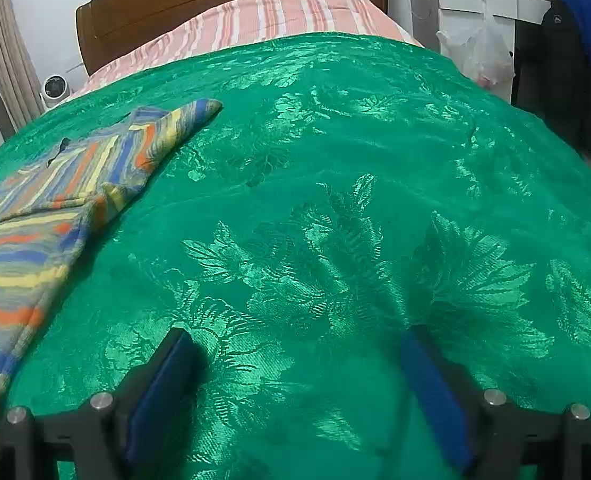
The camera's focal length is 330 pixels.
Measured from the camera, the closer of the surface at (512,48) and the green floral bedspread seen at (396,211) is the green floral bedspread seen at (396,211).
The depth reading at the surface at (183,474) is 7.5 cm.
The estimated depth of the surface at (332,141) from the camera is 21.0 cm.
